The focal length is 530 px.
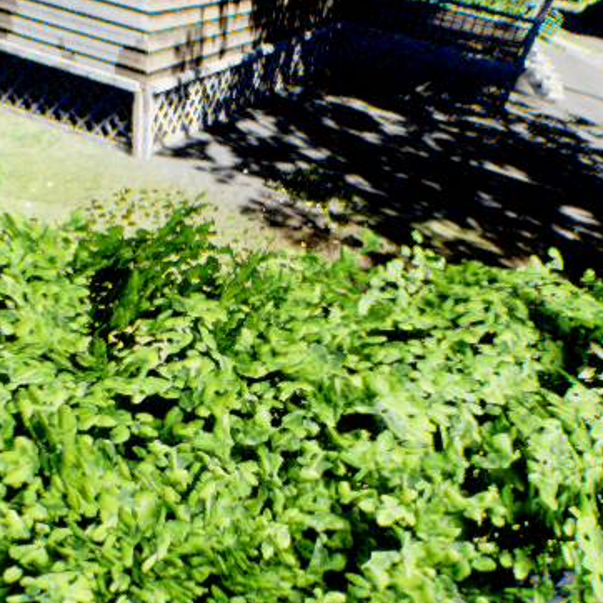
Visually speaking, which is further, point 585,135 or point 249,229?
point 585,135

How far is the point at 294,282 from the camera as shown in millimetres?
2290

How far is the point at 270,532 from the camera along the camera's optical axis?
159 cm

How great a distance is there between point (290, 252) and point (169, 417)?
1.28 meters

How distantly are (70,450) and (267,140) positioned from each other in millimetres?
9877

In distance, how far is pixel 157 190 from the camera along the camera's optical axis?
25.5ft

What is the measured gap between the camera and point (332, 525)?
5.34 ft

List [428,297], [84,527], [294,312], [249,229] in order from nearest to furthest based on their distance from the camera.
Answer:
1. [294,312]
2. [428,297]
3. [84,527]
4. [249,229]

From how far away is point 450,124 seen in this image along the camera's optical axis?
14256mm

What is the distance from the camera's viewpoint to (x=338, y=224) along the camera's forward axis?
8.14 m

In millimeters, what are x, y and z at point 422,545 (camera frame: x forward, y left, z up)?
(1553, -357, -733)

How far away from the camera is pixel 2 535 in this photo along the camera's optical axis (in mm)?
1326

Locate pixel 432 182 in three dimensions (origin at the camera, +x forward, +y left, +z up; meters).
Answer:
(10.54, -2.28, 2.05)

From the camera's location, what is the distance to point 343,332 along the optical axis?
2.15 meters

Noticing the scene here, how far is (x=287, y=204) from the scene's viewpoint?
842cm

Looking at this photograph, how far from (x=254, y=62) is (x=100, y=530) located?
11736 mm

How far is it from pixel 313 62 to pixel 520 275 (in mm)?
14662

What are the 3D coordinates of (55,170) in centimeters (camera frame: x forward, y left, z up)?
(768, 357, 185)

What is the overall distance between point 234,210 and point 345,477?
6.51m

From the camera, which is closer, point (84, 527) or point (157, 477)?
point (157, 477)

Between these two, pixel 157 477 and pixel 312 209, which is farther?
pixel 312 209

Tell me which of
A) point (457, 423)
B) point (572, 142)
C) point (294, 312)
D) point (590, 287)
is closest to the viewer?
point (457, 423)

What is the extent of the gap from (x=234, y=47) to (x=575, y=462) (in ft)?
33.5
